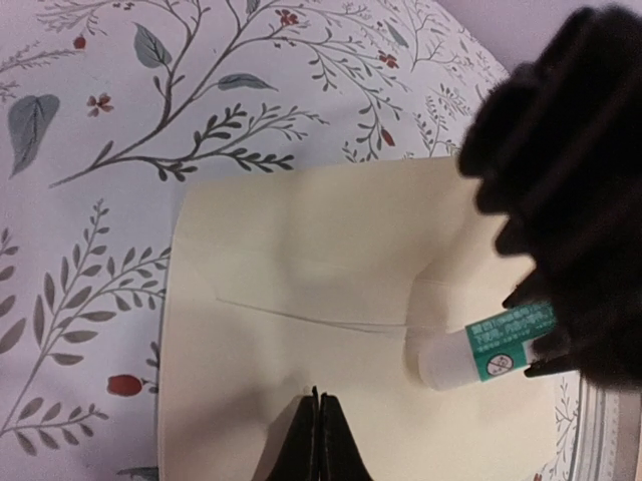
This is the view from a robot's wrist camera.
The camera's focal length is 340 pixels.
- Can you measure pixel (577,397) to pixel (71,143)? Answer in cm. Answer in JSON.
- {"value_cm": 33.5}
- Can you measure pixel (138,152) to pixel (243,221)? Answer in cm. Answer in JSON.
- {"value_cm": 4.3}
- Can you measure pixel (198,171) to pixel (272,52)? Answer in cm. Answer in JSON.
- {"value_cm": 8.3}
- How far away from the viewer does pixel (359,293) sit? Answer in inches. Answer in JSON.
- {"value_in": 4.8}
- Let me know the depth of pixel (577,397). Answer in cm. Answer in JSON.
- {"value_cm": 19.0}
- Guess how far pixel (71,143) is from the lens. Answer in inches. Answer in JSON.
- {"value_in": 3.5}
